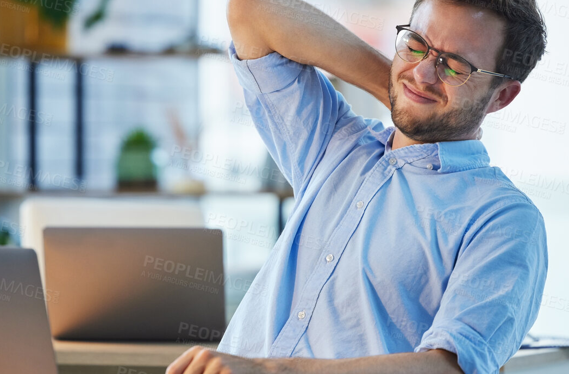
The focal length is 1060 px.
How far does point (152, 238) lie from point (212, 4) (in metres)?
3.00

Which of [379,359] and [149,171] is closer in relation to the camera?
[379,359]

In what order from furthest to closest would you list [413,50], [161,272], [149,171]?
[149,171]
[161,272]
[413,50]

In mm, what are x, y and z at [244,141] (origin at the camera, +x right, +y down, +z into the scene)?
(-184, -212, 4908)

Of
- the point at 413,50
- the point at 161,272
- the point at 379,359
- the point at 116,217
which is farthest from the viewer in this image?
the point at 116,217

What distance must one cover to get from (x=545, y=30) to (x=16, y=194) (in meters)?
2.91

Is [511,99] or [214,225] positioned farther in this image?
[214,225]

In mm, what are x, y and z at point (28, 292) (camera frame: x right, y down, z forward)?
(-314, 130, 1292)

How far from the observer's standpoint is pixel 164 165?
4.53 meters

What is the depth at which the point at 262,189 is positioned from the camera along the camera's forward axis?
4.39 m

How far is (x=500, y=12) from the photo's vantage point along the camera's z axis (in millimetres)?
1780

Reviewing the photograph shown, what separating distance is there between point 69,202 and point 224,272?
0.57 m

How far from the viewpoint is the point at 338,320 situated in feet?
5.72

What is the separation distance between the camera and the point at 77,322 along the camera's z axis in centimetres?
226

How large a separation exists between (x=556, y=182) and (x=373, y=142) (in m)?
2.48

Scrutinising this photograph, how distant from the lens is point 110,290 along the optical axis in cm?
219

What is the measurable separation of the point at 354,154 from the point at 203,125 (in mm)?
3006

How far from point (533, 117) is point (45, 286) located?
2654mm

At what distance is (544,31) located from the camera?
188 centimetres

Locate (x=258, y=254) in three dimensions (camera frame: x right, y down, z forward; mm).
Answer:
(-121, 319, 5020)

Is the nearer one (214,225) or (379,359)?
(379,359)

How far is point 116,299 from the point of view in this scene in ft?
7.27

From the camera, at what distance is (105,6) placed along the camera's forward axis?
4313mm
